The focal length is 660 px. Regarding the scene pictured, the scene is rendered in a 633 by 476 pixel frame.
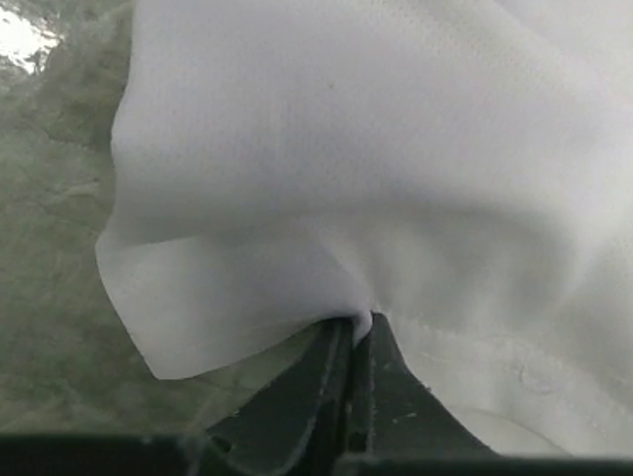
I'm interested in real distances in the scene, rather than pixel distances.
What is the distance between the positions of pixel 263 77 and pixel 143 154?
27 mm

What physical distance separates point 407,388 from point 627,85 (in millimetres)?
97

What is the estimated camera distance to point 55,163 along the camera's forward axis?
129 millimetres

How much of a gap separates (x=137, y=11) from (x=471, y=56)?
6.5 cm

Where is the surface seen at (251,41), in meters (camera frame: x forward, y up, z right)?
(0.124, 0.036, -0.012)

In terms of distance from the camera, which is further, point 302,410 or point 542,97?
point 542,97

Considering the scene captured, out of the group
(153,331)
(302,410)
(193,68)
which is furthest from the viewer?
(153,331)

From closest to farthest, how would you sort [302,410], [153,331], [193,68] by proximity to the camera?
[302,410] → [193,68] → [153,331]

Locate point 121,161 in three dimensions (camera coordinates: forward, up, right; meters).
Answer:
(0.128, 0.014, -0.036)

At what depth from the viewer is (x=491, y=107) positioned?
5.44 inches

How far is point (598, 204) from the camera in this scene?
0.500 ft

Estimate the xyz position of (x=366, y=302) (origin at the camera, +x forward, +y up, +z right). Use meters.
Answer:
(0.154, -0.015, 0.012)

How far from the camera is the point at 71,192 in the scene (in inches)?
5.18

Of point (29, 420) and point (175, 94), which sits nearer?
point (175, 94)

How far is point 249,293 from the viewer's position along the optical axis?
0.147 meters

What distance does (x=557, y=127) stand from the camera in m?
0.143

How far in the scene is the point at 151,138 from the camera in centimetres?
12.6

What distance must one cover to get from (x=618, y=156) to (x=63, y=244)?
12.4cm

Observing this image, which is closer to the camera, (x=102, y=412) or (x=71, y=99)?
(x=71, y=99)

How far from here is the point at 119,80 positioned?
125 millimetres

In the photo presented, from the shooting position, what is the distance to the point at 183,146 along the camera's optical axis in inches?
5.01

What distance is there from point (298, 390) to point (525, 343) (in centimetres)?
9.4

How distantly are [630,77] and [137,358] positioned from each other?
129 millimetres
